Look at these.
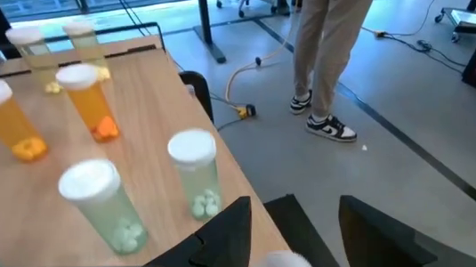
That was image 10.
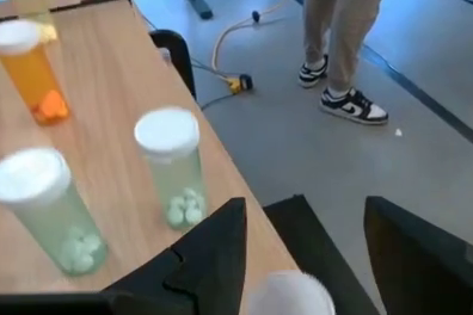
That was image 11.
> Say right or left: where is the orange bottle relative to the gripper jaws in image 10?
left
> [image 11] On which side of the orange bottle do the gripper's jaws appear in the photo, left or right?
right
